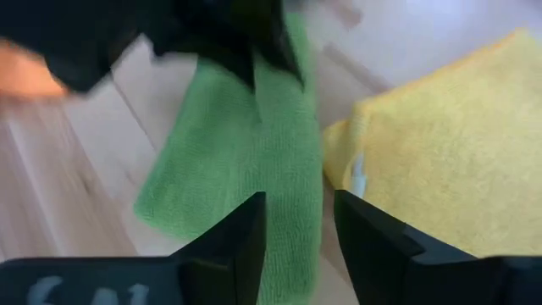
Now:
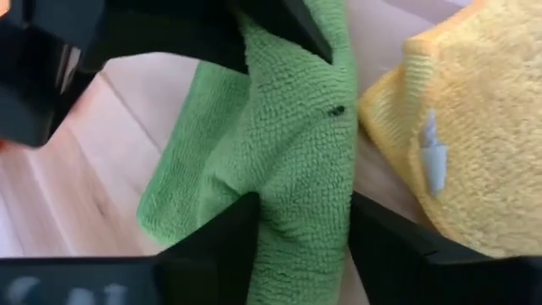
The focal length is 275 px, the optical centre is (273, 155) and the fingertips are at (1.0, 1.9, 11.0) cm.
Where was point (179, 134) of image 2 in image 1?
[178, 137]
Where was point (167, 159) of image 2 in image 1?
[163, 155]
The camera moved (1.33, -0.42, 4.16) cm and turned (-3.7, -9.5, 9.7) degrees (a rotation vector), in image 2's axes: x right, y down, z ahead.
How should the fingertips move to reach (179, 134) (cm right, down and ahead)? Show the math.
In image 1: (178, 137)
Lens distortion: small
Corrected for the turn = (178, 137) rotated by (3.7, 9.5, -9.7) degrees = (223, 132)
Parallax in x = 223 - 179 = 44 px
Pixels from centre = 223 - 273 = -50 px
Depth = (focal length * move right - pixels from centre * move ahead) / parallax = (275 * 1.33 - (-50) * 4.16) / 44 = (365.75 - (-208)) / 44 = 573.75 / 44 = 13.0 cm
Right of the camera = (x - centre x) * depth / focal length = (179 - 273) * 13.0 / 275 = -4.4 cm
Down from the camera = (y - centre y) * depth / focal length = (134 - 155) * 13.0 / 275 = -1.0 cm
Offset = (right, down, depth) - fingertips = (-4.4, -1.0, 13.0) - (1.0, 1.9, 11.0) = (-5.4, -2.9, 2.0) cm
Would closing now pinch that exact spot? no
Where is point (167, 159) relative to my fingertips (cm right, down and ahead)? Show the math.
In image 1: (163, 155)
Lens distortion: small
Corrected for the turn = (163, 155) rotated by (3.7, 9.5, -9.7) degrees = (213, 152)
Parallax in x = 213 - 167 = 46 px
Pixels from centre = 213 - 273 = -60 px
Depth = (focal length * move right - pixels from centre * move ahead) / parallax = (275 * 1.33 - (-60) * 4.16) / 46 = (365.75 - (-249.6)) / 46 = 615.35 / 46 = 13.4 cm
Right of the camera = (x - centre x) * depth / focal length = (167 - 273) * 13.4 / 275 = -5.2 cm
Down from the camera = (y - centre y) * depth / focal length = (159 - 155) * 13.4 / 275 = 0.2 cm
Offset = (right, down, depth) - fingertips = (-5.2, 0.2, 13.4) - (1.0, 1.9, 11.0) = (-6.2, -1.7, 2.4) cm
Would closing now pinch that exact spot? no
